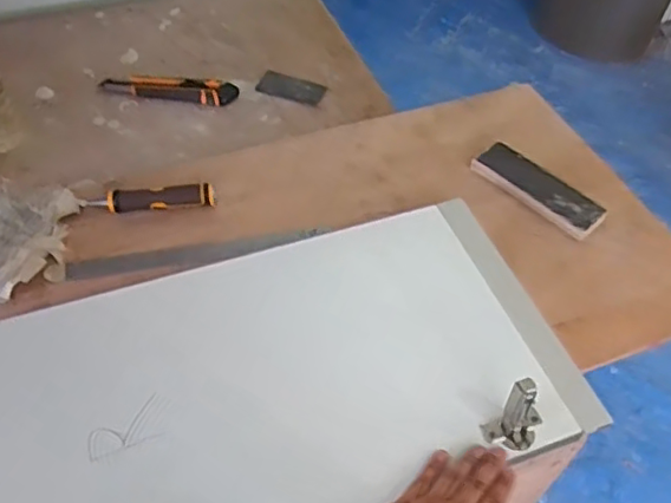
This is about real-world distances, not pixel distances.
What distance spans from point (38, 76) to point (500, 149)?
2.284ft

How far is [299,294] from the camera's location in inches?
28.29

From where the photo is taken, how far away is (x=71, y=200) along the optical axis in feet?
2.731

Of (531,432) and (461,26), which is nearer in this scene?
(531,432)

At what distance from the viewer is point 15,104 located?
939 millimetres

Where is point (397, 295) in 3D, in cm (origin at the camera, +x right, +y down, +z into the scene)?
(6.7, 4.8, 74.0)

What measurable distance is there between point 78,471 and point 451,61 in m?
2.102

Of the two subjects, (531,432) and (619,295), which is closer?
(531,432)

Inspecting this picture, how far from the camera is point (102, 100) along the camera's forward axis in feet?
3.278

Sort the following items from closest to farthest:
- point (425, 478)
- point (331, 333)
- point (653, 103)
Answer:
point (425, 478)
point (331, 333)
point (653, 103)

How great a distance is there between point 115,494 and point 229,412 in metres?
0.125

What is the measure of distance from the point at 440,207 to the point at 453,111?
234mm

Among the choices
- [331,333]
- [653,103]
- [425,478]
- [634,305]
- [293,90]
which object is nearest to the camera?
[425,478]

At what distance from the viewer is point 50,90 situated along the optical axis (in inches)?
39.47

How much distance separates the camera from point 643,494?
57.46 inches

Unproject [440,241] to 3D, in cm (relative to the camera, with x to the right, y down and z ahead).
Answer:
(12.1, -1.2, 79.3)

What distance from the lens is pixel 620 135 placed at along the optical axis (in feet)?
7.273

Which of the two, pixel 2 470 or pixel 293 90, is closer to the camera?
pixel 2 470

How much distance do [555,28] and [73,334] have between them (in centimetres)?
227.2

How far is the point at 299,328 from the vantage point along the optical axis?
697 mm

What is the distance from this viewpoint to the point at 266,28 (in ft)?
3.665

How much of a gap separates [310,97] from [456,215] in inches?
12.69

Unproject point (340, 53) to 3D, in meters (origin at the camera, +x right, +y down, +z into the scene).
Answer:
(0.008, -0.314, 1.082)
